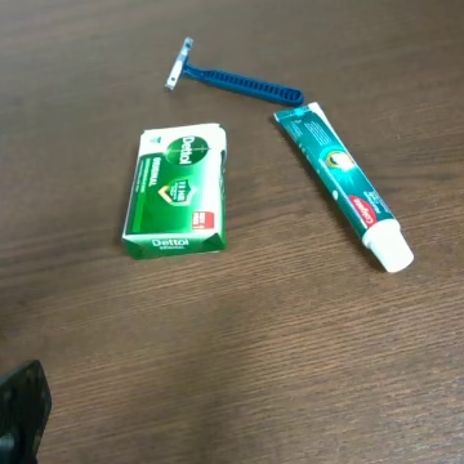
The camera depth at the blue razor at [231, 81] is 334 mm.
To line the gripper up with the blue razor at [231, 81], it should move 15 mm left and 41 mm up.
From the end effector fingertips to the green packet at [177, 191] it is 170 mm.
The approach depth from the fingertips to the toothpaste tube at [346, 190] is about 165 mm.
The lateral offset of the toothpaste tube at [346, 190] from the gripper fingertips is 57 mm right.
